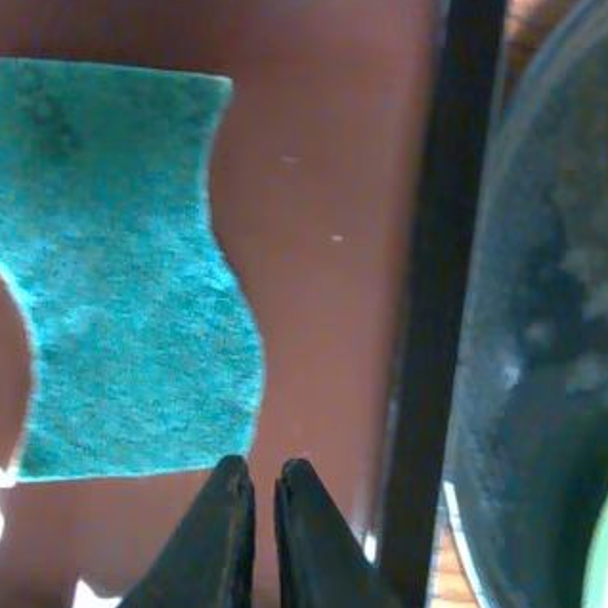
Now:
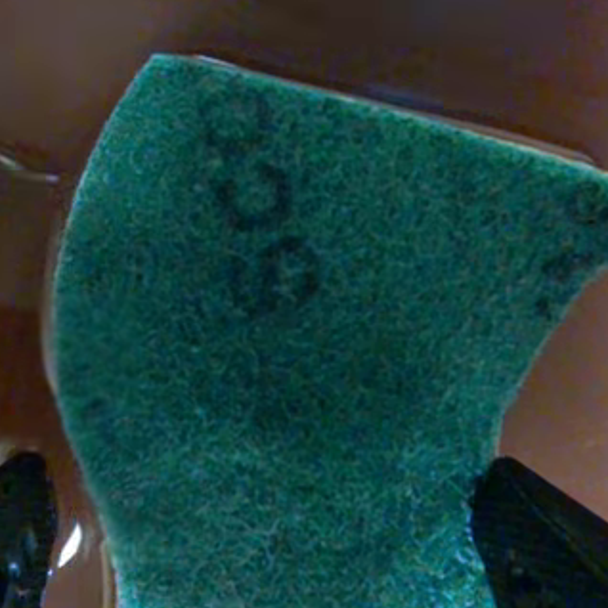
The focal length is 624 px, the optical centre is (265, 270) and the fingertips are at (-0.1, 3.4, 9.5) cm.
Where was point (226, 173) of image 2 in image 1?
[29, 102]
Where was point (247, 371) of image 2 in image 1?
[60, 190]
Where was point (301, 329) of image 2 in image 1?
[80, 166]
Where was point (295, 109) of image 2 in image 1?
[53, 70]
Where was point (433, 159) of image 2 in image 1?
[118, 81]
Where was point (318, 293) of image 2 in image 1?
[83, 147]
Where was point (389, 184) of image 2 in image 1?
[101, 95]
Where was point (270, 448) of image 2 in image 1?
[80, 225]
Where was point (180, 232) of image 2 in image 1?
[15, 132]
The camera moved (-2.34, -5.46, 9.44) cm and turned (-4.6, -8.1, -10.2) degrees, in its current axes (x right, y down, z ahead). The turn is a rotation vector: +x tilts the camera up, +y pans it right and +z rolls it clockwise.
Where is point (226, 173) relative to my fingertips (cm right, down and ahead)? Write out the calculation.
In image 1: (29, 102)
Lens distortion: small
Corrected for the turn = (29, 102) rotated by (4.6, 8.1, 10.2) degrees = (157, 23)
Parallax in y = 23 - 173 = -150 px
Pixels from centre = 23 - 270 = -247 px
Depth = (focal length * move down - pixels from centre * move ahead) / parallax = (624 * (-5.46) - (-247) * 9.44) / (-150) = (-3407.04 - (-2331.68)) / (-150) = -1075.36 / (-150) = 7.2 cm
Right of the camera = (x - centre x) * depth / focal length = (226 - 265) * 7.2 / 624 = -0.5 cm
Down from the camera = (y - centre y) * depth / focal length = (173 - 270) * 7.2 / 624 = -1.1 cm
From the fingertips = (right, down, depth) - fingertips = (-0.5, -1.1, 7.2) - (-0.1, 3.4, 9.5) = (-0.4, -4.5, -2.3) cm
Between the fingers? no
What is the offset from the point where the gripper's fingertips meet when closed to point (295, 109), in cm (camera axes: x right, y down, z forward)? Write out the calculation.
In image 1: (53, 70)
Lens distortion: small
Corrected for the turn = (53, 70) rotated by (4.6, 8.1, 10.2) degrees = (185, -6)
Parallax in y = -6 - 109 = -115 px
Pixels from centre = -6 - 270 = -276 px
Depth = (focal length * move down - pixels from centre * move ahead) / parallax = (624 * (-5.46) - (-276) * 9.44) / (-115) = (-3407.04 - (-2605.44)) / (-115) = -801.6 / (-115) = 7.0 cm
Right of the camera = (x - centre x) * depth / focal length = (295 - 265) * 7.0 / 624 = 0.3 cm
Down from the camera = (y - centre y) * depth / focal length = (109 - 270) * 7.0 / 624 = -1.8 cm
From the fingertips = (right, down, depth) - fingertips = (0.3, -1.8, 7.0) - (-0.1, 3.4, 9.5) = (0.4, -5.2, -2.5) cm
Between the fingers? no
